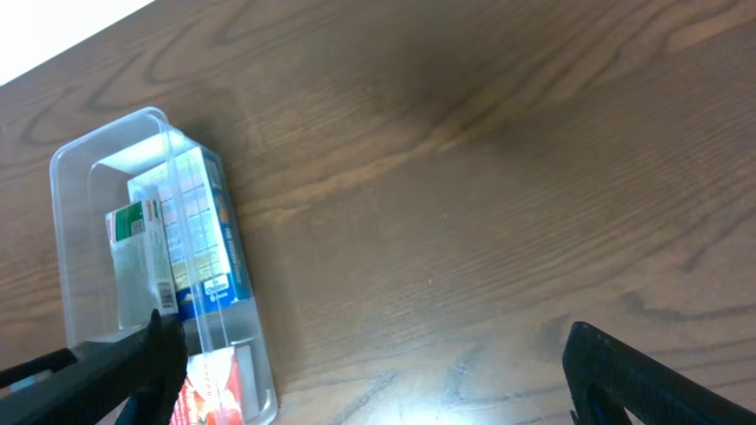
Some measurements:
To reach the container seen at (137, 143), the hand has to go left.
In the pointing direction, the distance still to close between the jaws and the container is 30.3 centimeters.
